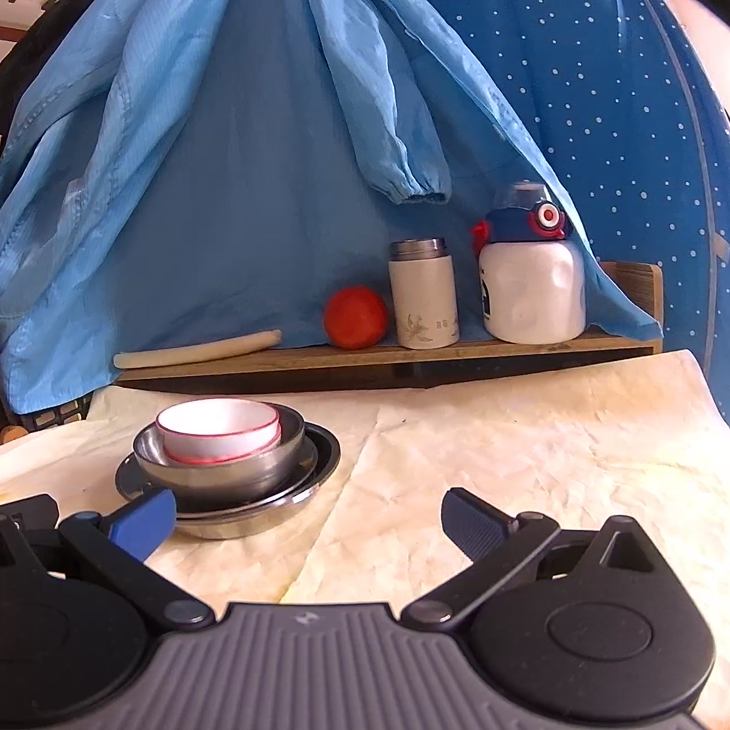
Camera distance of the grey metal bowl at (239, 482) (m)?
0.253m

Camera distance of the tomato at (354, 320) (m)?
0.428m

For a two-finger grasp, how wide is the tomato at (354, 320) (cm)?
6.9cm

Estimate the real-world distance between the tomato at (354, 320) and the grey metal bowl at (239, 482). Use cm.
23.5cm

